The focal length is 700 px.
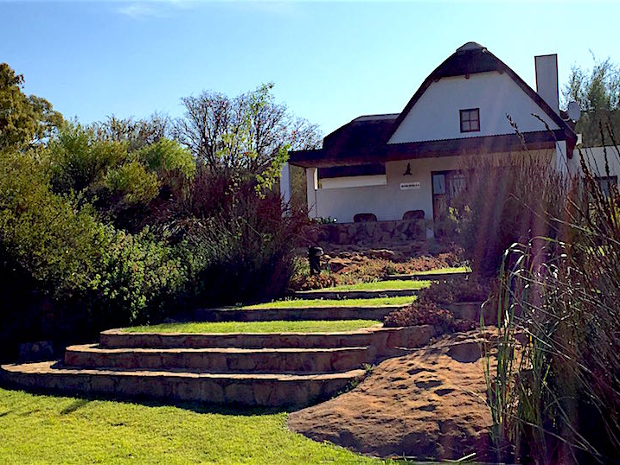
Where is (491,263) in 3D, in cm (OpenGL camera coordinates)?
(286, -48, -1104)

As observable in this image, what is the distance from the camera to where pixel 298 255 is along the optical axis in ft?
47.2

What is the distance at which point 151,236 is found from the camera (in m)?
13.5

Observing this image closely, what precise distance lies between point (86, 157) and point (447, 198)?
40.5 feet

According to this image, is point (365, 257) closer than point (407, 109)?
Yes

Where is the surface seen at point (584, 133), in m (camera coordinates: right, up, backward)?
(15.24, 5.49, -38.93)

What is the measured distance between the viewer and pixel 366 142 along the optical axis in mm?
25207

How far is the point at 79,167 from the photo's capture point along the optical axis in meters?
16.1

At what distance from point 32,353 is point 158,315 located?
6.49 feet

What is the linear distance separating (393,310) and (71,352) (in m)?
4.45

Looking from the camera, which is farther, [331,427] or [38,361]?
[38,361]

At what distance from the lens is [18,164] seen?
1198cm

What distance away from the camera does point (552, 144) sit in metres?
21.1

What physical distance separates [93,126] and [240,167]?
3895 mm

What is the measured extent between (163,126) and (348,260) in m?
25.5

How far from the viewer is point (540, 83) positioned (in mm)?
26000

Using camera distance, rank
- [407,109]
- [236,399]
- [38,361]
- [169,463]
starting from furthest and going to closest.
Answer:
[407,109], [38,361], [236,399], [169,463]

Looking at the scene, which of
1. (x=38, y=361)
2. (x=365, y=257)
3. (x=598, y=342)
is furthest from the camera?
(x=365, y=257)

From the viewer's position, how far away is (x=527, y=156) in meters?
13.2

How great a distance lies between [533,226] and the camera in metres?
10.7

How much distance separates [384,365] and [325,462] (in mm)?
2255

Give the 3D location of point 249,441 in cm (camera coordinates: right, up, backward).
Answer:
(-54, -186, -626)
